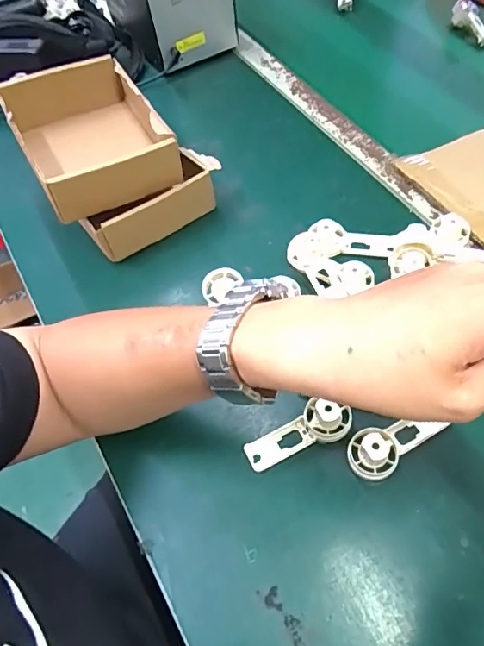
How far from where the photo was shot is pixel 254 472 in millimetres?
393

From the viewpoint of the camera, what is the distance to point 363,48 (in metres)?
0.794

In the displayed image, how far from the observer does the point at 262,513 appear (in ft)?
1.231

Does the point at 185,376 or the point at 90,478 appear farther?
the point at 90,478

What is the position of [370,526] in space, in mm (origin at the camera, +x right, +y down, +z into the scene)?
(100, 157, 356)

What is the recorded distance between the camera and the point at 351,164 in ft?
1.920

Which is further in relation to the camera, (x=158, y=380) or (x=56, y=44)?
(x=56, y=44)

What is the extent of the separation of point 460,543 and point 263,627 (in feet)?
0.507

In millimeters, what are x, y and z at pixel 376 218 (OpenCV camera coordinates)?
(156, -114, 539)

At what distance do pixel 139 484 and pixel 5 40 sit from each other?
58.7 cm

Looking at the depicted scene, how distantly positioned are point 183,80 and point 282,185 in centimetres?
28.0

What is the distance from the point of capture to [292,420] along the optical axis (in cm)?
40.6

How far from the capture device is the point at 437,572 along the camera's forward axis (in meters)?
0.332

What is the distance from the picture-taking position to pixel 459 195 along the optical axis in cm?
52.7

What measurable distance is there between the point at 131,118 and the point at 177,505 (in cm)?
43.5

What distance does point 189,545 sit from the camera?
0.368 metres

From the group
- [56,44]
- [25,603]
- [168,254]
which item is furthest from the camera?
[56,44]

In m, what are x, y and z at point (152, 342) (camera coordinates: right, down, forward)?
(-0.053, 0.014, 0.305)

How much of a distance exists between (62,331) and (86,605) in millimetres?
199

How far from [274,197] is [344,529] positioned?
359 millimetres

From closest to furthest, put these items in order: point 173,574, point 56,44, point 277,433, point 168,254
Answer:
point 173,574, point 277,433, point 168,254, point 56,44

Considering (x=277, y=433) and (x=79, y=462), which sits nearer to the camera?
(x=277, y=433)

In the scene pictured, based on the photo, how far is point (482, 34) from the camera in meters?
0.734
